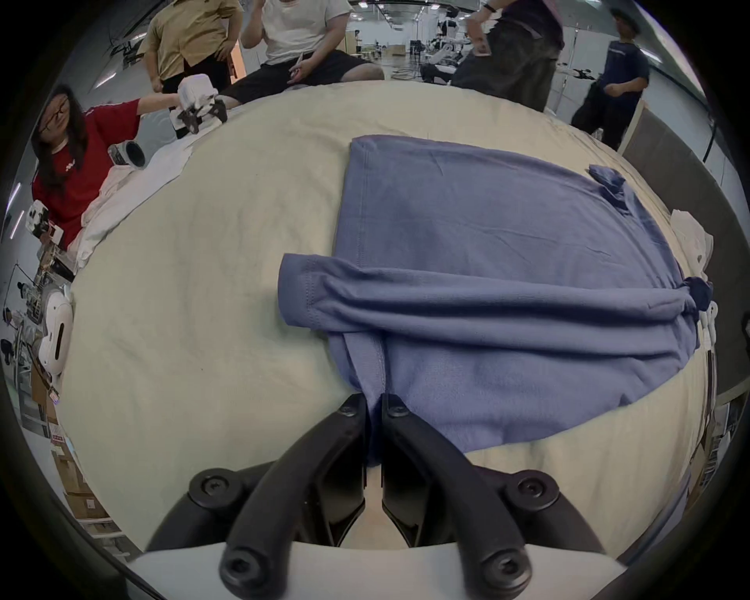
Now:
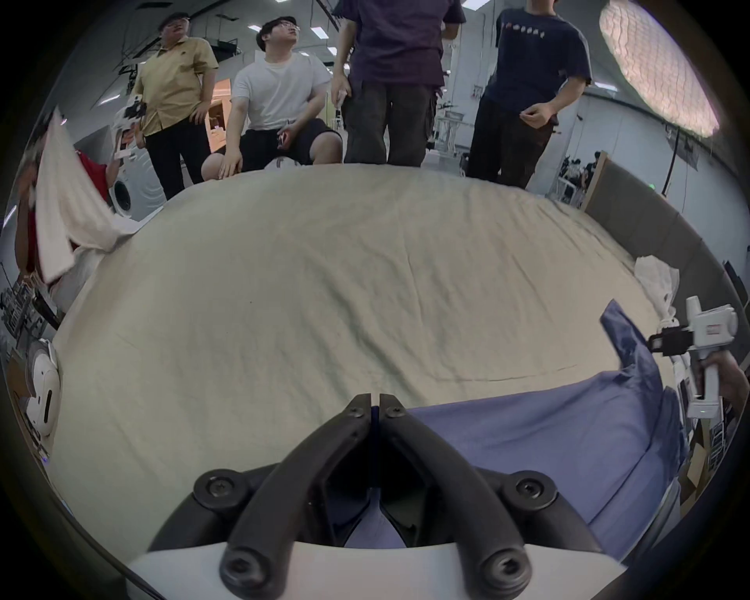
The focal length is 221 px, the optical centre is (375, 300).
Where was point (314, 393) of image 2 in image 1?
[307, 241]
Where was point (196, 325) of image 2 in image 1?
[200, 210]
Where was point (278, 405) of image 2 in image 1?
[265, 256]
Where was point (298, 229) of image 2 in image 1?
[311, 125]
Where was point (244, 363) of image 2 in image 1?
[239, 226]
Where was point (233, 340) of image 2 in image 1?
[233, 211]
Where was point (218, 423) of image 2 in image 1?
[202, 286]
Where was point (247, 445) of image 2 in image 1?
[224, 303]
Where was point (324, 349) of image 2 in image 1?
[324, 203]
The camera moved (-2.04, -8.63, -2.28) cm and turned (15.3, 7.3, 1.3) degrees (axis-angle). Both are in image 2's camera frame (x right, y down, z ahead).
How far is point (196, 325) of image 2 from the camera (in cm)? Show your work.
Match in image 1: (200, 210)
Lens distortion: too large to triangulate
Depth ≈ 22.3 cm
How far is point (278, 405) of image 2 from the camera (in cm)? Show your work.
Match in image 1: (265, 256)
Lens distortion: too large to triangulate
Depth ≈ 17.6 cm
